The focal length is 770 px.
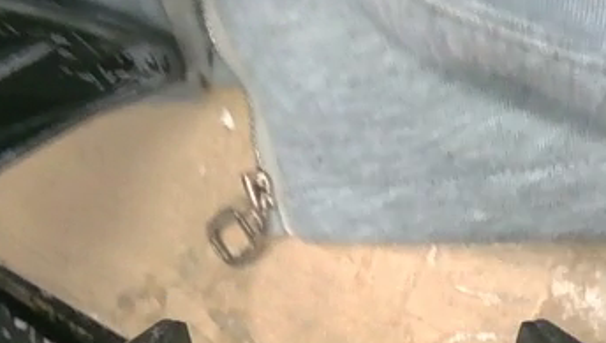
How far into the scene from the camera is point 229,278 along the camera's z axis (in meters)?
0.253

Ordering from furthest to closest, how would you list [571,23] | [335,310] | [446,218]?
[335,310]
[446,218]
[571,23]

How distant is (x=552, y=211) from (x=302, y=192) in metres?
0.073

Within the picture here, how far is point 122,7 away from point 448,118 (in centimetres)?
9.3

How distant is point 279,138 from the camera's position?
0.205m

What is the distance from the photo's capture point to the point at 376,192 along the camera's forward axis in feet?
0.628

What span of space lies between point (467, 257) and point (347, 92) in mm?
54

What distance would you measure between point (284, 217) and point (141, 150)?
6.8 centimetres

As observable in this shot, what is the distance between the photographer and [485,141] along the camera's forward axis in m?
0.166

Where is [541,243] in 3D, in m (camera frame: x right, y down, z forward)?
(0.059, 0.018, 0.185)

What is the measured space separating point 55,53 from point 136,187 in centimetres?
7.7

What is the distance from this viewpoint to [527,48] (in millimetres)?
139

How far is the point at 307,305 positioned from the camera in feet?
0.769

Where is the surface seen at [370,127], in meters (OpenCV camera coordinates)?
(0.016, -0.010, 0.183)

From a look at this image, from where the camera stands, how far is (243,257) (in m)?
0.248

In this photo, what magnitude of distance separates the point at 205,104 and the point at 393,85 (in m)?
0.089

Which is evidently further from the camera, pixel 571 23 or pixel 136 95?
pixel 136 95

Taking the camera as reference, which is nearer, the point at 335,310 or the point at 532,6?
the point at 532,6

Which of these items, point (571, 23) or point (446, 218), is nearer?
point (571, 23)

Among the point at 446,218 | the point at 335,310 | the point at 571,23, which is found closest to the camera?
the point at 571,23

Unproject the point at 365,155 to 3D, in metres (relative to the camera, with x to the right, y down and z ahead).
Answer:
(0.016, -0.004, 0.188)

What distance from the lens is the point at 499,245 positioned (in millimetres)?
192

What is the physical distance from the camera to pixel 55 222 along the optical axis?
30.8 cm
